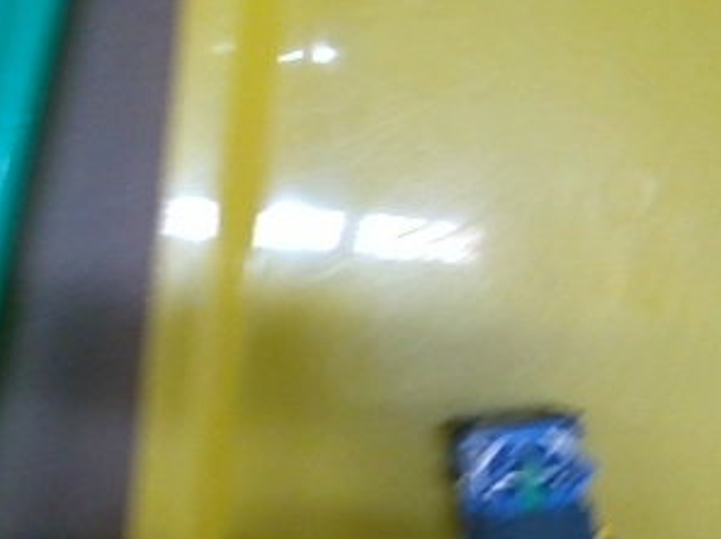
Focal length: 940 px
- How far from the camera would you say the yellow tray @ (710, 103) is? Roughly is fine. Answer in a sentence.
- Seen from the camera, the yellow tray @ (710, 103) lies at a depth of 289 mm.
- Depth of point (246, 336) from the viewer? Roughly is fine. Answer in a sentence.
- The photo places point (246, 336) at a depth of 269 mm.
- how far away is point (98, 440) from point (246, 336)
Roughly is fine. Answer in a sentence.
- Point (98, 440) lies at a distance from point (246, 336) of about 52 mm.
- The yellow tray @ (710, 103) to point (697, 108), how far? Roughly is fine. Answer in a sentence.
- distance from the yellow tray @ (710, 103) to point (697, 108) is roughly 4 mm
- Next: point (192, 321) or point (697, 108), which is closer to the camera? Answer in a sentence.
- Of point (192, 321) and point (697, 108), the camera is closer to point (192, 321).
